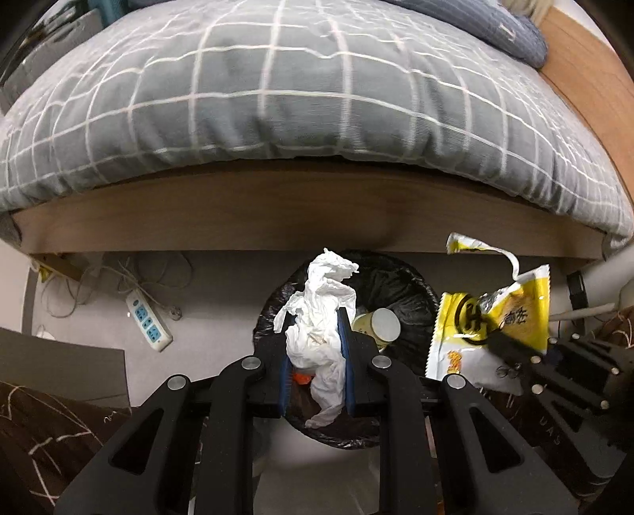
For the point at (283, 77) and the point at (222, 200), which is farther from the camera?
The point at (222, 200) is further away.
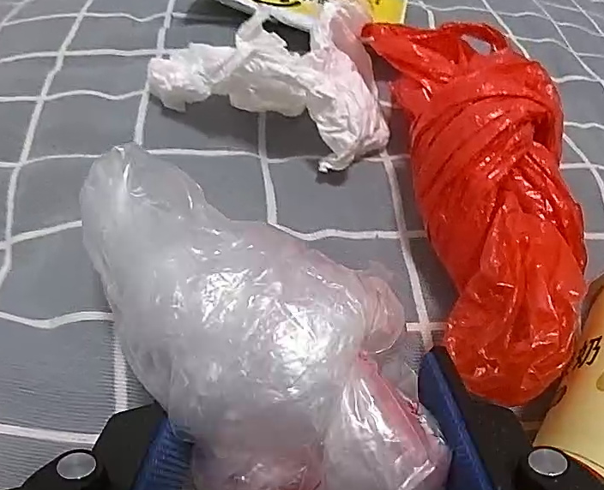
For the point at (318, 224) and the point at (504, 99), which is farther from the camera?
The point at (318, 224) is further away.
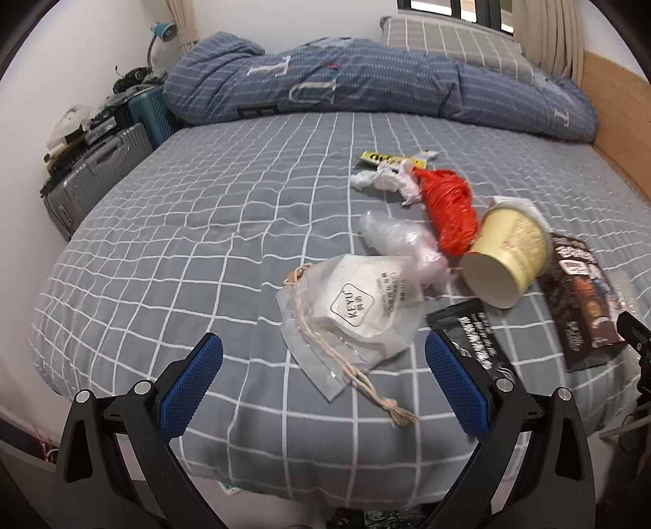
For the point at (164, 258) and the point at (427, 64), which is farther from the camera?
The point at (427, 64) is further away.
